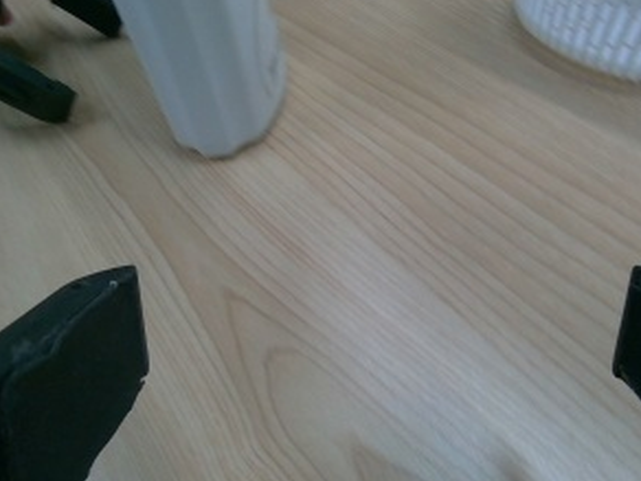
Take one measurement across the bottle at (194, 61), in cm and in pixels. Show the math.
Physical size ≈ 6.1 cm
Edge pixels: (149, 82), (276, 25)
Size in the image = √((276 - 149)² + (82 - 25)²) = 139 px
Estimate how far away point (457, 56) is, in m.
0.248
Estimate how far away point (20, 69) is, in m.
0.224
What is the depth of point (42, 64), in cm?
28.9
